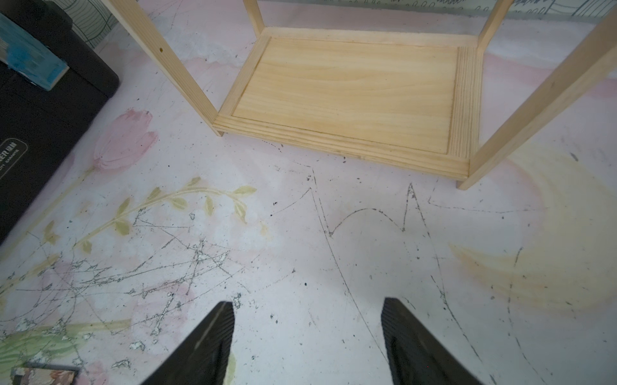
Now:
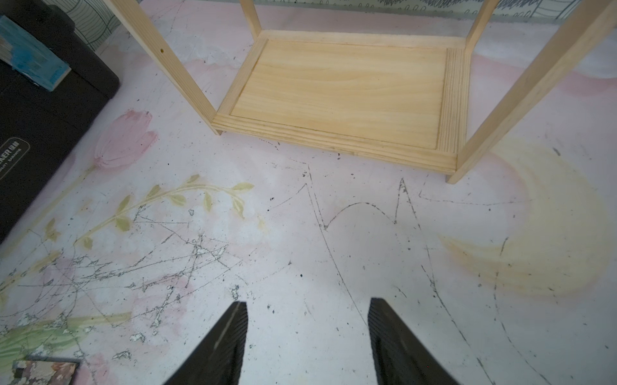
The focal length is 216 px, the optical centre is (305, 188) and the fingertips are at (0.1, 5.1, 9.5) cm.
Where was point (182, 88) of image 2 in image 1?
[182, 87]
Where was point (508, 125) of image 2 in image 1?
[529, 132]
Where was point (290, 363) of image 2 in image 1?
[294, 376]
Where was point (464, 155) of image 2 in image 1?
[478, 160]
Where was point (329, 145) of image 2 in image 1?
[334, 149]
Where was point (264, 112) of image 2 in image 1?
[267, 113]
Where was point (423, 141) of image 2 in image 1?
[433, 145]
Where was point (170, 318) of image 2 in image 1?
[171, 327]
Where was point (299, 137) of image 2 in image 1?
[303, 139]
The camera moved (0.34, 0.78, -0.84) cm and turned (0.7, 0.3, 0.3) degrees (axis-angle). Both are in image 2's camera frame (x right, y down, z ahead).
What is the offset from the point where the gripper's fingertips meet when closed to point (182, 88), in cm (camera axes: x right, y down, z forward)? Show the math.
Match in image 1: (182, 87)
Lens distortion: small
With the camera's turn undone = (182, 87) rotated by (-0.7, -0.3, -0.3) degrees = (181, 91)
Shift in y = 91 − 88 = 3 px, too small to triangulate
Estimated depth ≈ 23.8 cm
Right of the camera ≈ -13.5 cm
Down from the camera ≈ -10.3 cm
From the fingertips = (right, down, depth) − fingertips = (-13.5, -10.3, 23.8) − (0.1, 5.1, 9.5) = (-13.6, -15.4, 14.3) cm
Would closing now pinch that exact spot? no
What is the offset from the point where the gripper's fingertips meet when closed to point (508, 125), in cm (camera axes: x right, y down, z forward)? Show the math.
Match in image 1: (529, 132)
Lens distortion: small
With the camera's turn undone = (529, 132) rotated by (-0.7, -0.3, -0.3) degrees = (526, 134)
Shift in x = 526 − 508 = 18 px
Pixels from centre = 526 − 305 = 221 px
Depth = (focal length × move right − pixels from centre × move ahead) / shift = (216 × 0.34 − 221 × (-0.84)) / 18 = (73.44 − (-185.64)) / 18 = 259.08 / 18 = 14.4 cm
Right of the camera ≈ 13.6 cm
Down from the camera ≈ -3.9 cm
From the fingertips = (right, down, depth) − fingertips = (13.6, -3.9, 14.4) − (0.1, 5.1, 9.5) = (13.5, -9.0, 4.9) cm
Would closing now pinch that exact spot? no
